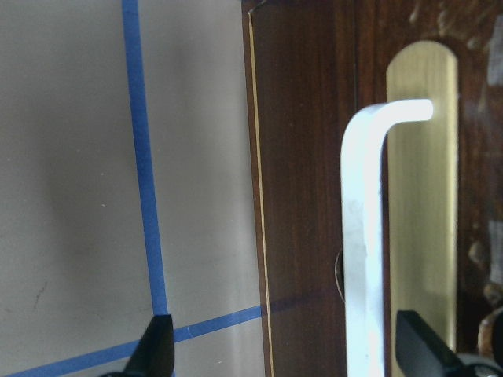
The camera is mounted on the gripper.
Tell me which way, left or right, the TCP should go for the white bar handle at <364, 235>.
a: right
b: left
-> a
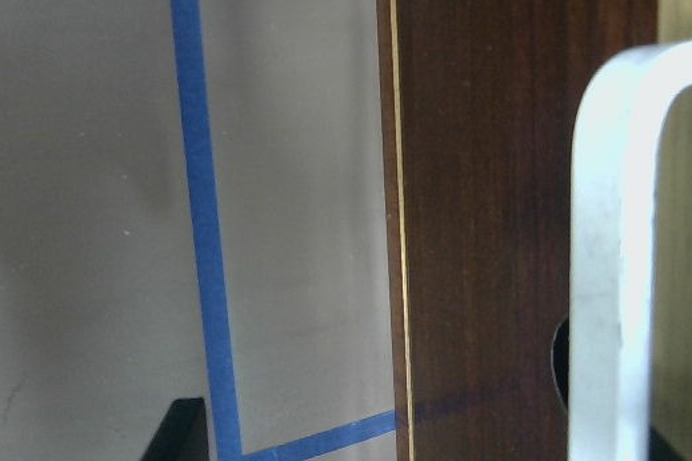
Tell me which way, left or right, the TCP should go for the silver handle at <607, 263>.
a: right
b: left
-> a
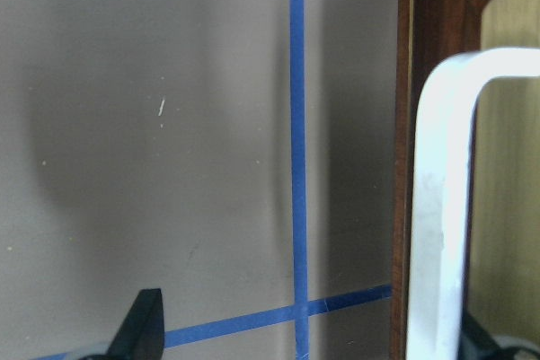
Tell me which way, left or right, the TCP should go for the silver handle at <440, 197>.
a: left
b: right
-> b
